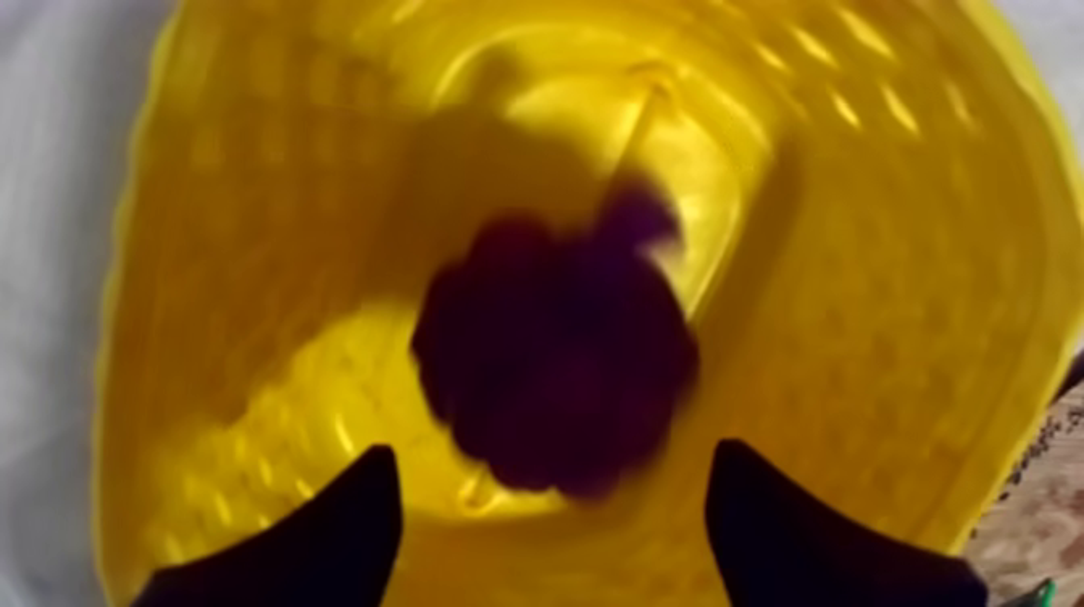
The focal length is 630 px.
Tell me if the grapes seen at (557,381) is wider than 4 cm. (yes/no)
Yes
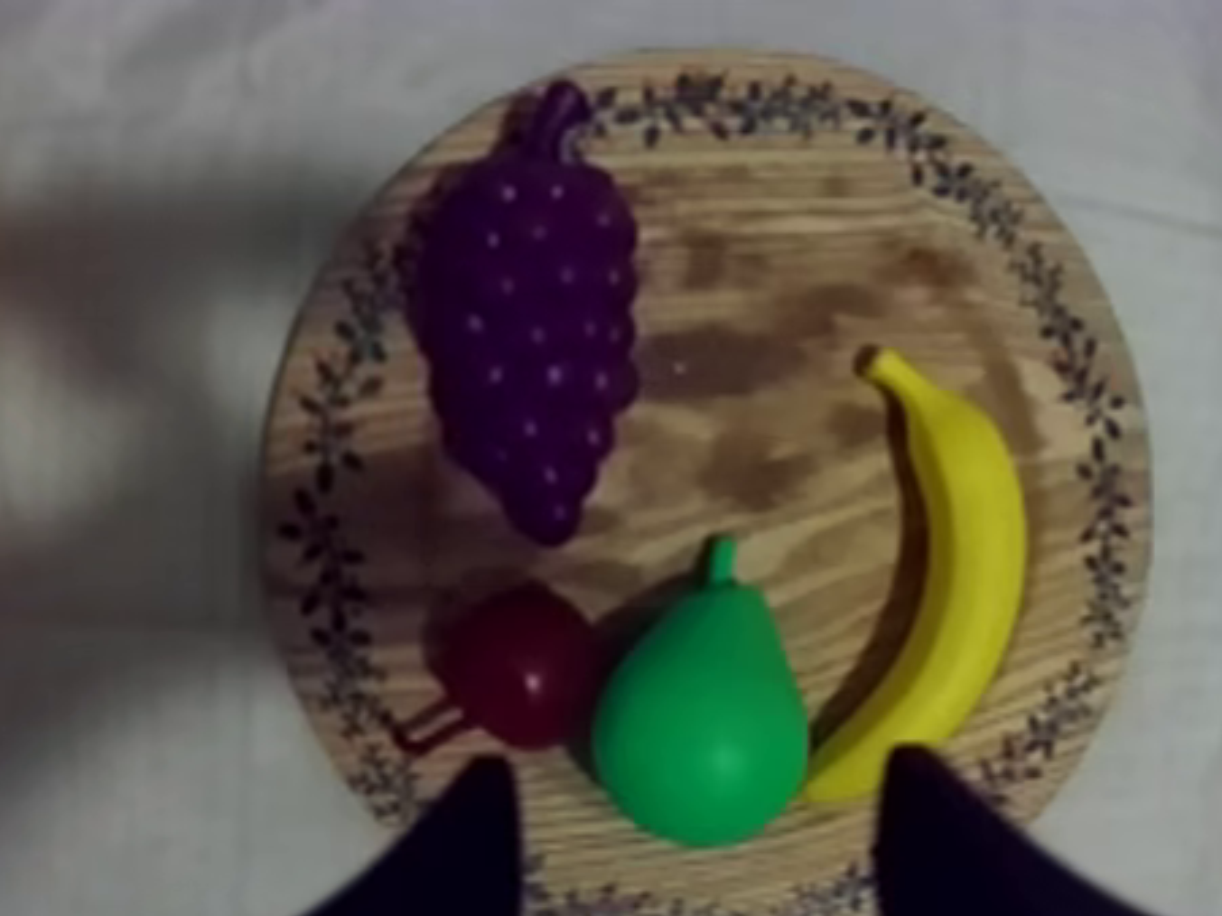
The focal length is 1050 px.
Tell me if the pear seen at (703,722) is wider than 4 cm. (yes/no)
Yes
